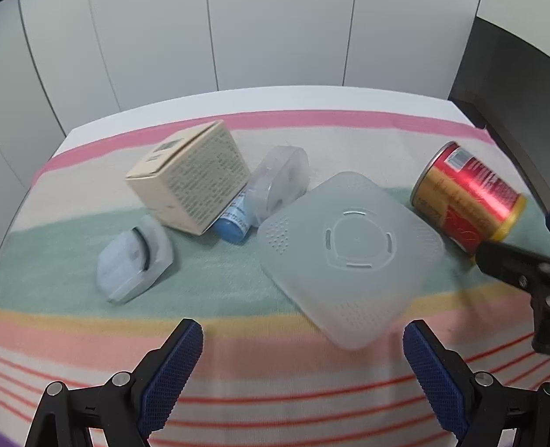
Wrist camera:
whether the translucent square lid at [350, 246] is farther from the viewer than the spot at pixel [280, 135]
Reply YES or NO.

NO

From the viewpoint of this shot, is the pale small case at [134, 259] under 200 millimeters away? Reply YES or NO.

YES

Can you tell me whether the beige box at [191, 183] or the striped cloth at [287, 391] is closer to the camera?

Going with the striped cloth.

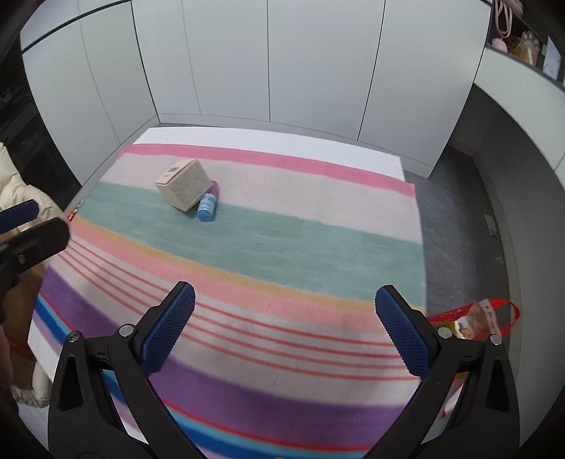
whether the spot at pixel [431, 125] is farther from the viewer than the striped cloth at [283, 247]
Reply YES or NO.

YES

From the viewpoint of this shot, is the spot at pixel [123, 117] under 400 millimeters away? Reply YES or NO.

NO

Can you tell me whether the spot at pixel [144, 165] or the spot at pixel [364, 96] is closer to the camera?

Going with the spot at pixel [144, 165].

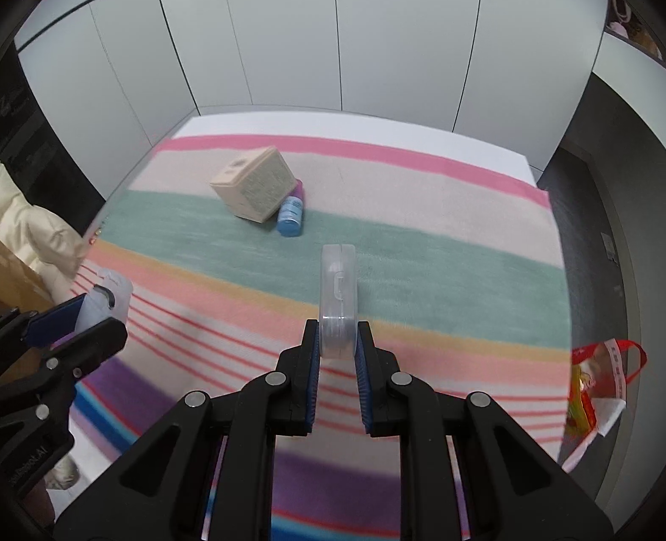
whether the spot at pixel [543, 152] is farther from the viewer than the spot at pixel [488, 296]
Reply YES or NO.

YES

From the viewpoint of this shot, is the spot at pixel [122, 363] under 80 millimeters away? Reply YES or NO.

NO

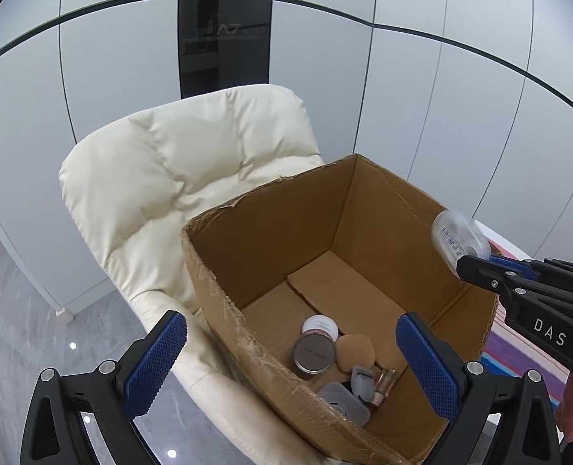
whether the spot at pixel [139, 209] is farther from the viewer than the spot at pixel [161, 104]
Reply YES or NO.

NO

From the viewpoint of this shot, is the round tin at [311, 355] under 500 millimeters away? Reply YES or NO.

YES

